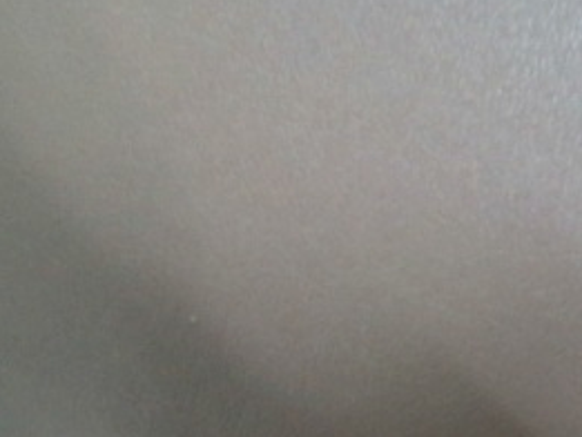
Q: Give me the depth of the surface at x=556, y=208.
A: 13.2 centimetres
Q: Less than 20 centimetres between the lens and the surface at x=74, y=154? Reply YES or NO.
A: YES
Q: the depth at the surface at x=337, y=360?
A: 14.0 centimetres
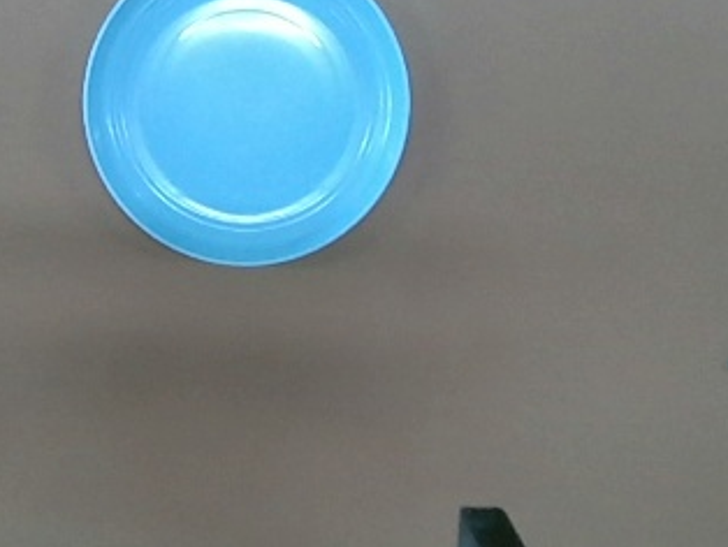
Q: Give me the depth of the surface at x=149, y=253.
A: 57.1 centimetres
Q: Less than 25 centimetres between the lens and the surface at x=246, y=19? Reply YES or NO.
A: NO
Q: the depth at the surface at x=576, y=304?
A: 62.2 centimetres
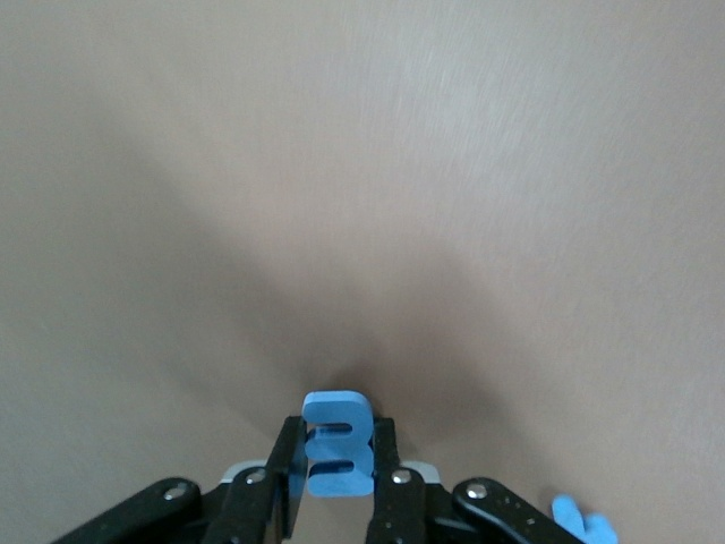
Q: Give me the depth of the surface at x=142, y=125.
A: 15.6 centimetres
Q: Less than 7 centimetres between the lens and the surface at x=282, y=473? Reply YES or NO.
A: NO
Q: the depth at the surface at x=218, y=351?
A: 16.5 centimetres
